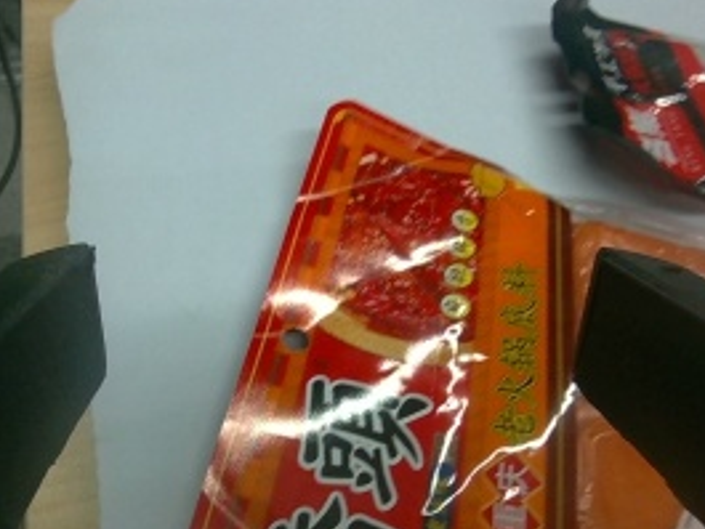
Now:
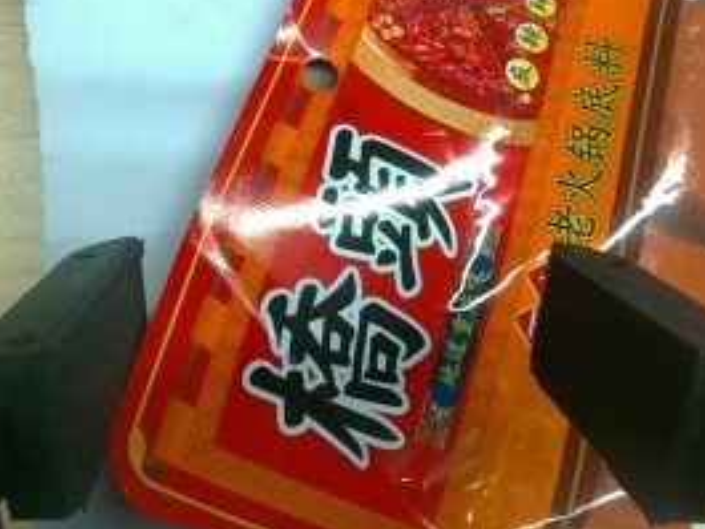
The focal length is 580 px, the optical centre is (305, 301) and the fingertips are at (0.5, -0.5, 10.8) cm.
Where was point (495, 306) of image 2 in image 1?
[461, 505]
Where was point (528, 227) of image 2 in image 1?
[479, 432]
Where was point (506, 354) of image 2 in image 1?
out of view
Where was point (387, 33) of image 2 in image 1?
[342, 297]
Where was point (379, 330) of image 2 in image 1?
out of view
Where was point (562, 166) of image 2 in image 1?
[500, 374]
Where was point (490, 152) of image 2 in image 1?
[438, 374]
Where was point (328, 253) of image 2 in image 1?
[315, 484]
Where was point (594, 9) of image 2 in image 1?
[505, 243]
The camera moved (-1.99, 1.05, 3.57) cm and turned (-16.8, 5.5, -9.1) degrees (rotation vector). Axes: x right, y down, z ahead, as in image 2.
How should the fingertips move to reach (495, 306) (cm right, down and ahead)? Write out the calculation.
Same point in image 1: (461, 505)
Lens distortion: small
Without the rotation = (461, 505) rotated by (16.8, -5.5, 9.1) degrees = (377, 341)
Shift in x = 377 - 495 = -118 px
Pixels from centre = 377 - 305 = 72 px
Depth = (focal length * move right - pixels from centre * move ahead) / shift = (580 * (-1.99) - 72 * 3.57) / (-118) = (-1154.2 - 257.04) / (-118) = -1411.24 / (-118) = 12.0 cm
Right of the camera = (x - centre x) * depth / focal length = (495 - 305) * 12.0 / 580 = 3.9 cm
Down from the camera = (y - centre y) * depth / focal length = (306 - 301) * 12.0 / 580 = 0.1 cm
From the fingertips = (right, down, depth) - fingertips = (3.9, 0.1, 12.0) - (0.5, -0.5, 10.8) = (3.4, 0.6, 1.2) cm
Between the fingers? maybe
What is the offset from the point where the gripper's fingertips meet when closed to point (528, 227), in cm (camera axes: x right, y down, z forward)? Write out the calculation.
Same point in image 1: (479, 432)
Lens distortion: small
Without the rotation = (479, 432) rotated by (16.8, -5.5, 9.1) degrees = (407, 280)
Shift in x = 407 - 528 = -121 px
Pixels from centre = 407 - 305 = 102 px
Depth = (focal length * move right - pixels from centre * move ahead) / shift = (580 * (-1.99) - 102 * 3.57) / (-121) = (-1154.2 - 364.14) / (-121) = -1518.34 / (-121) = 12.5 cm
Right of the camera = (x - centre x) * depth / focal length = (528 - 305) * 12.5 / 580 = 4.8 cm
Down from the camera = (y - centre y) * depth / focal length = (227 - 301) * 12.5 / 580 = -1.6 cm
From the fingertips = (right, down, depth) - fingertips = (4.8, -1.6, 12.5) - (0.5, -0.5, 10.8) = (4.3, -1.1, 1.7) cm
Between the fingers? no
